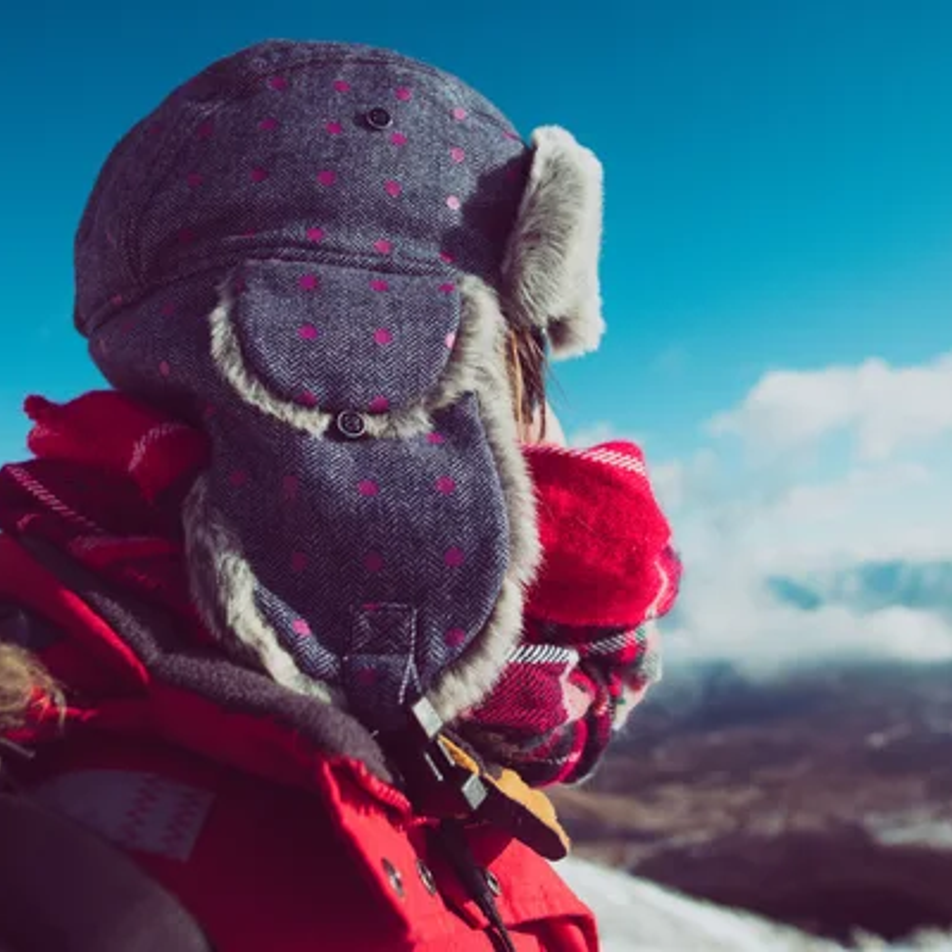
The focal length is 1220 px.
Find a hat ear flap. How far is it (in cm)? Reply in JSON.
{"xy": [558, 246], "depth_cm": 55.6}
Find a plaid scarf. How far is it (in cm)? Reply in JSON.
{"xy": [567, 605], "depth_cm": 54.6}
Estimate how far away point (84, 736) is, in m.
0.448
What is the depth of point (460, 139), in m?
0.558
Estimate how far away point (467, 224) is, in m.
0.548
